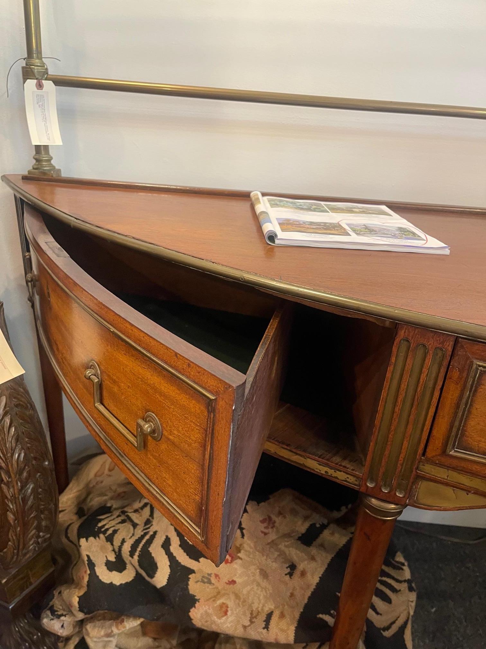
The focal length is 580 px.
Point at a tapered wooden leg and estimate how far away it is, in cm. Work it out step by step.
Pixel: (54, 420)
Opposite edges: (37, 338), (63, 490)
Apparent span = √((63 − 37)² + (490 − 338)²) = 154 px
True span ≈ 34.1 cm
Distance from the camera = focal length × true span ÷ apparent span = 580 × 34.1 ÷ 154 = 128.4 cm
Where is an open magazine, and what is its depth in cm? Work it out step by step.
Pixel: (339, 226)
Opposite edges: (256, 211), (448, 248)
Apparent span = √((448 − 256)² + (248 − 211)²) = 196 px
True span ≈ 28.9 cm
Distance from the camera = focal length × true span ÷ apparent span = 580 × 28.9 ÷ 196 = 85.5 cm
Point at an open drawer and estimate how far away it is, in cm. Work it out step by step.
Pixel: (162, 382)
Opposite edges: (27, 206), (245, 502)
Apparent span = √((245 − 27)² + (502 − 206)²) = 368 px
True span ≈ 39.6 cm
Distance from the camera = focal length × true span ÷ apparent span = 580 × 39.6 ÷ 368 = 62.4 cm
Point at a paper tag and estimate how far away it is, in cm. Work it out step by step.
Pixel: (41, 111)
Opposite edges: (37, 79), (47, 143)
Apparent span = √((47 − 37)² + (143 − 79)²) = 65 px
True span ≈ 11.9 cm
Distance from the camera = focal length × true span ÷ apparent span = 580 × 11.9 ÷ 65 = 106.2 cm
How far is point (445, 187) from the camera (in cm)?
121.2
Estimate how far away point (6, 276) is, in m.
1.278
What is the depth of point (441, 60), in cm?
111.6
